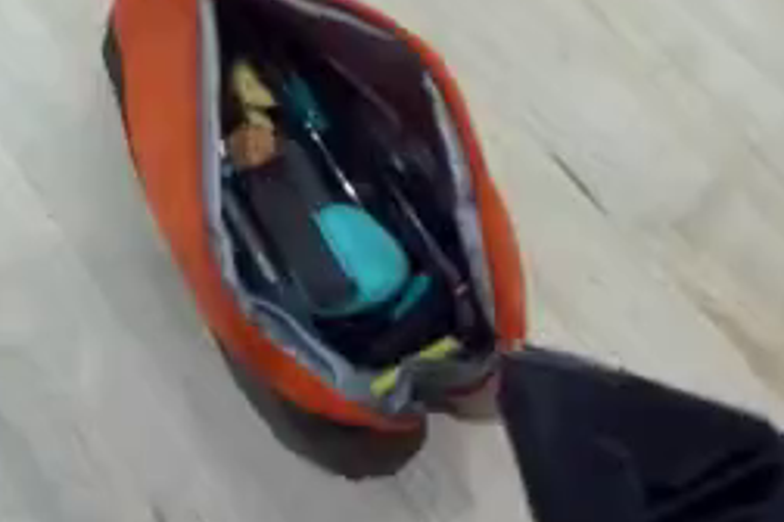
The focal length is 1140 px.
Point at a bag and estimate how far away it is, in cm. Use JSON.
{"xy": [306, 156], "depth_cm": 43.1}
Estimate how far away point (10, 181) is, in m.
0.48
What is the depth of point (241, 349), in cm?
36.8
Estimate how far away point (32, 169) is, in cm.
48.1
